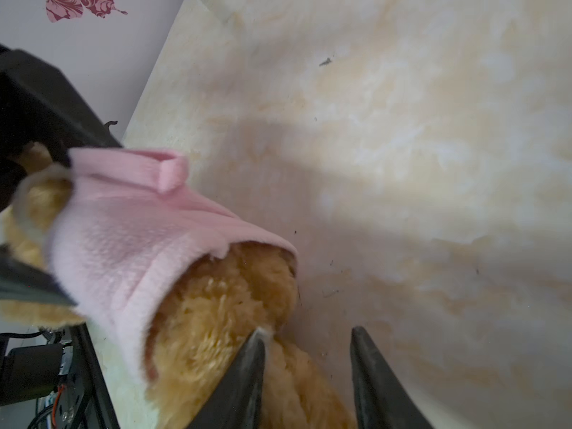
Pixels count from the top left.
If the gripper is at the image centre, which way, left or right, must it move in the image to get away from the hem near 140,315?
=> right
Which vertical line of a 3x3 composition grid lies farther from the small pink tube near 172,172: left or right?
=> right
From the camera's own point of view, is the small pink tube near 172,172 toward its left or right?
=> left
